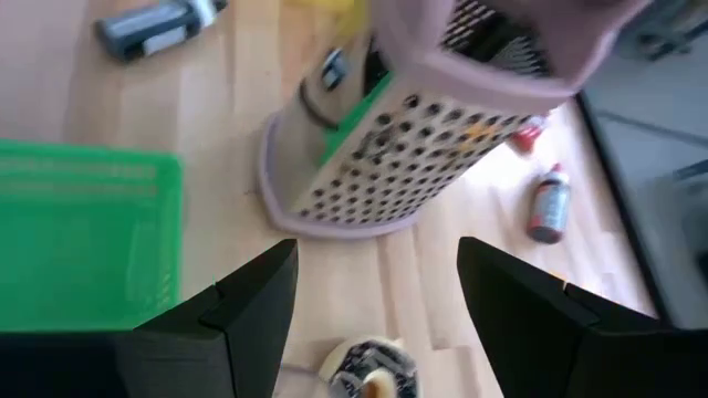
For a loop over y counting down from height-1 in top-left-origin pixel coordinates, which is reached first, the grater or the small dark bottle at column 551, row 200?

the small dark bottle

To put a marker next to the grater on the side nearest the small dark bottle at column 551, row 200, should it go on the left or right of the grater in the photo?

right

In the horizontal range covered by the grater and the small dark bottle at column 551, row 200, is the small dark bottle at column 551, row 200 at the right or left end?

right

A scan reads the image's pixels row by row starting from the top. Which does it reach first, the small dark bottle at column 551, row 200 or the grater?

the grater

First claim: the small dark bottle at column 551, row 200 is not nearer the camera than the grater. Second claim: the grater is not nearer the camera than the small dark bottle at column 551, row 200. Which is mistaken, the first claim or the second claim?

the second claim

